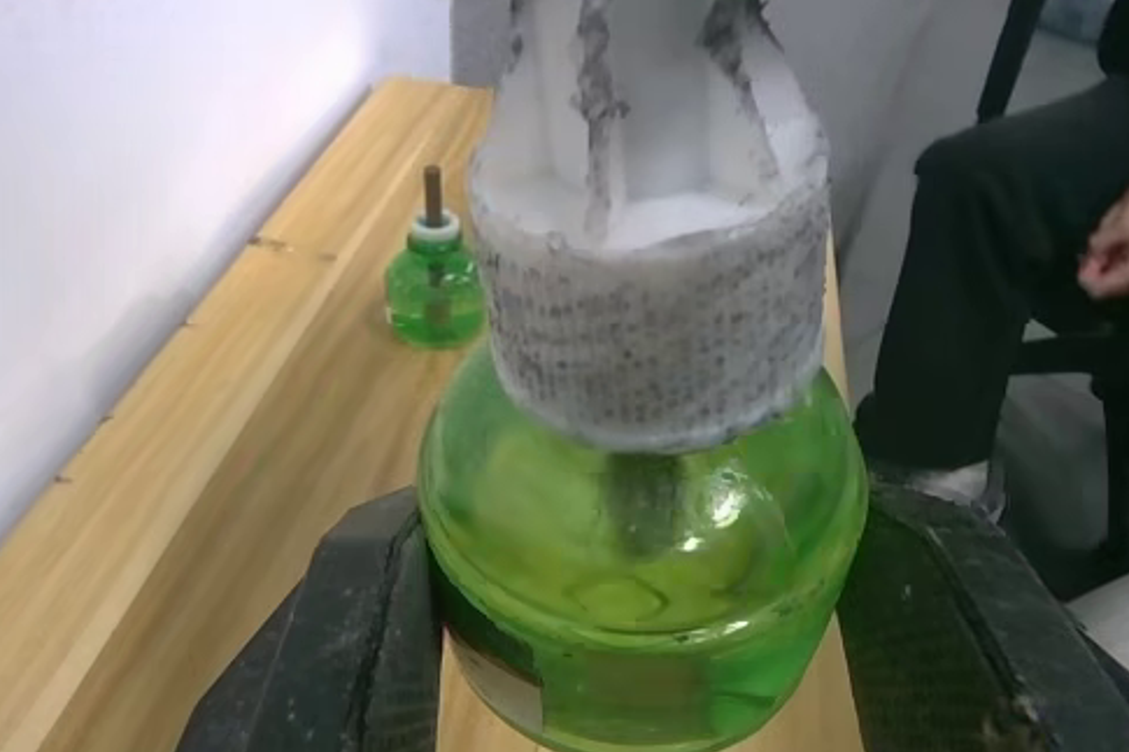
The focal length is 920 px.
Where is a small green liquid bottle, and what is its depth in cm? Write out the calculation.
Pixel: (434, 294)
Opposite edges: (436, 168), (436, 348)
Size in pixels = 348 - 168 = 180 px
True size ≈ 7.4 cm
Depth = focal length × true size / size in pixels = 920 × 7.4 / 180 = 37.8 cm
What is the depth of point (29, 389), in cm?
32.1
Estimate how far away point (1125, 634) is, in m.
0.353
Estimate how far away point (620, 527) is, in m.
0.071
